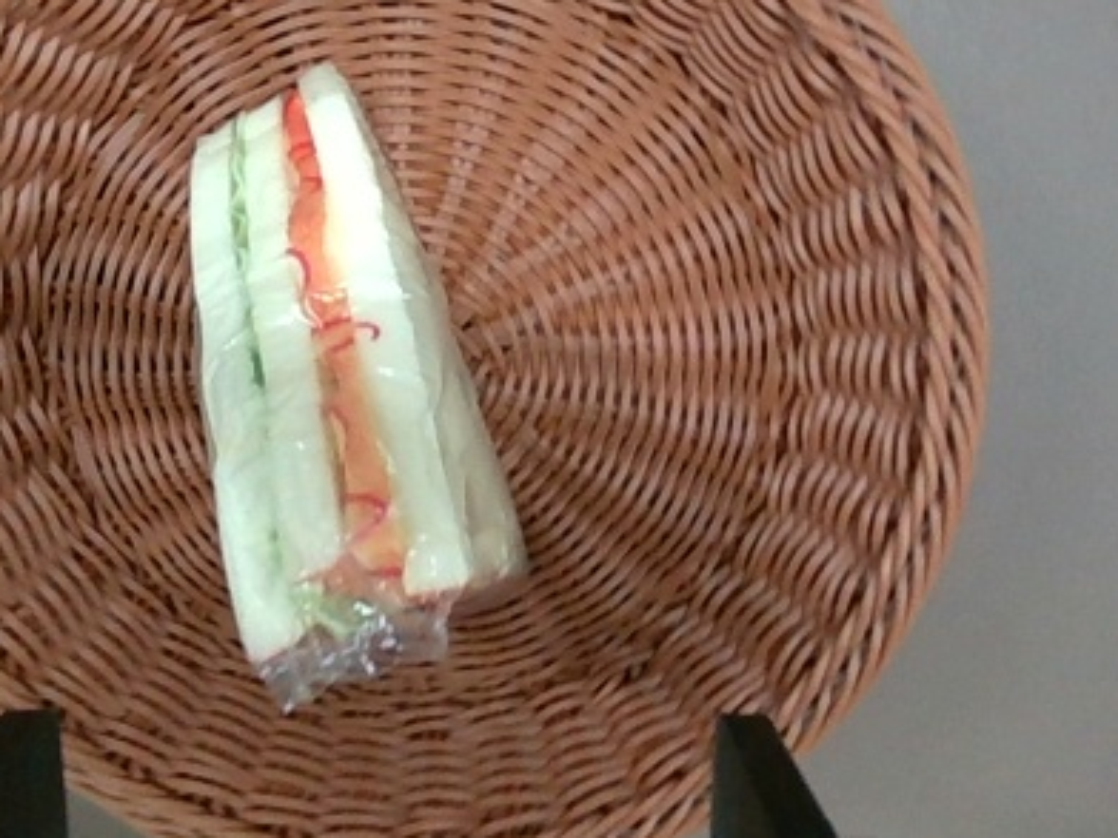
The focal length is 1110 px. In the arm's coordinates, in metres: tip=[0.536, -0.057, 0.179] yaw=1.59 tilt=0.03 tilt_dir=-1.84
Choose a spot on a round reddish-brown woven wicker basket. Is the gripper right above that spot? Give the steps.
Round reddish-brown woven wicker basket: pixel (663, 132)
Going straight down, the gripper lands at: (421, 604)
Gap right in the picture ≈ 0.061 m
Gap up in the picture ≈ 0.095 m
Picture right, in the arm's axes = (cos(yaw), sin(yaw)) = (cos(1.59), sin(1.59)) = (-0.019, 1.000)
Picture up, in the arm's axes = (-sin(yaw), cos(yaw)) = (-1.000, -0.019)
Move = gap right × picture right + gap up × picture up = 0.061 × (-0.019, 1.000) + 0.095 × (-1.000, -0.019) = (-0.096, 0.059) m
New position = tip + move = (0.536, -0.057) + (-0.096, 0.059) = (0.440, 0.002) m
Length of the move = √((-0.096)² + 0.059²) = 0.113 m
Lined up (within 0.02 m)? 0.113 ≥ 0.02, so no
